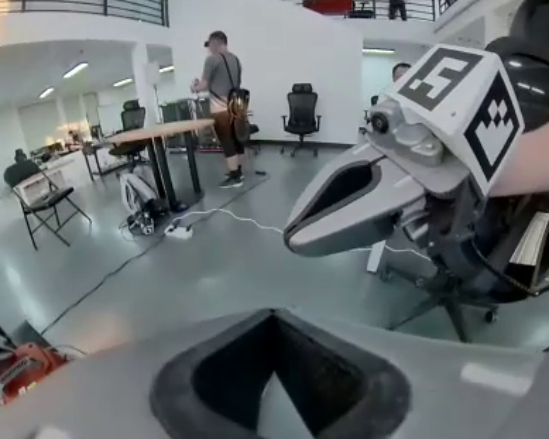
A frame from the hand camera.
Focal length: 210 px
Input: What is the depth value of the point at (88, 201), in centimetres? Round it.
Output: 221 centimetres or so.
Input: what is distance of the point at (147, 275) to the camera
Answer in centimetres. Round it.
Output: 119 centimetres or so.
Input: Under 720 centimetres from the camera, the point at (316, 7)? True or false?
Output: True.
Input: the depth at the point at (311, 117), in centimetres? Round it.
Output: I'd estimate 328 centimetres.
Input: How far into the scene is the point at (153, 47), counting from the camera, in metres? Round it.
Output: Looks like 3.25 metres.
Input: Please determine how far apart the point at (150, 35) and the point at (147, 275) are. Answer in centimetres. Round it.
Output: Best guess: 468 centimetres.
